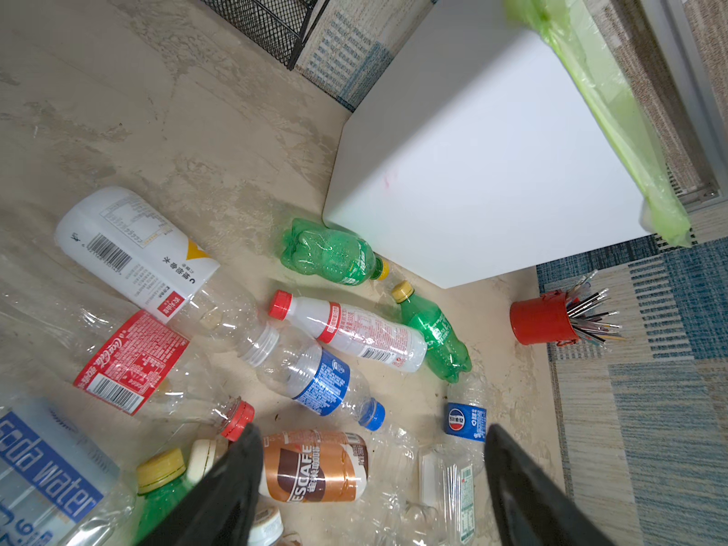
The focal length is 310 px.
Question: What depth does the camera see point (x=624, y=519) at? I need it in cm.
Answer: ~58.4 centimetres.

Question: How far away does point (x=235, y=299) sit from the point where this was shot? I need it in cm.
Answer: ~28.4 centimetres.

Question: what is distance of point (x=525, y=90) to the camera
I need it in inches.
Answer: ~8.5 inches.

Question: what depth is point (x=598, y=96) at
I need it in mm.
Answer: ~210 millimetres.

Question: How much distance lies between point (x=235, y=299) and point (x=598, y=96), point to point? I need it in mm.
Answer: ~326 millimetres.

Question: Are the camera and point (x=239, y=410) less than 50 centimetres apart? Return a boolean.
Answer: True

